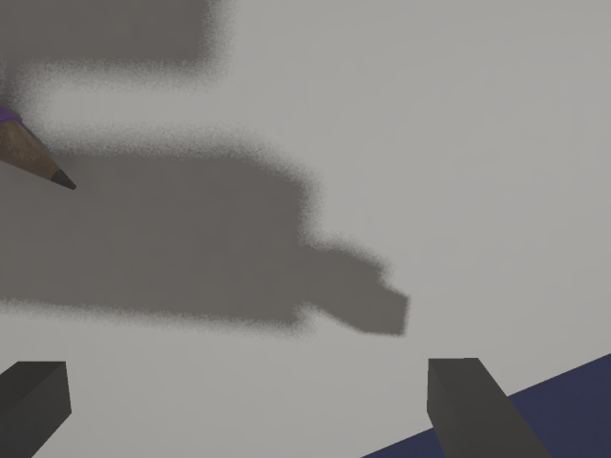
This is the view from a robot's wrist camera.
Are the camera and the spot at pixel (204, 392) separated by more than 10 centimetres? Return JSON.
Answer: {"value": true}
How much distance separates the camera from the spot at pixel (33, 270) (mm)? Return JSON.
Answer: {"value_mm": 173}
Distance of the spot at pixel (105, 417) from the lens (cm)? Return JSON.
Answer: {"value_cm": 19.3}
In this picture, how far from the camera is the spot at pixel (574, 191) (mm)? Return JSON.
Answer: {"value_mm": 129}
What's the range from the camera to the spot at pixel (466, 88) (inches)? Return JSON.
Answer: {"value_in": 4.9}
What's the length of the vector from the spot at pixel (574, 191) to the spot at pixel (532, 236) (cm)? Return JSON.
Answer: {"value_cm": 1.6}
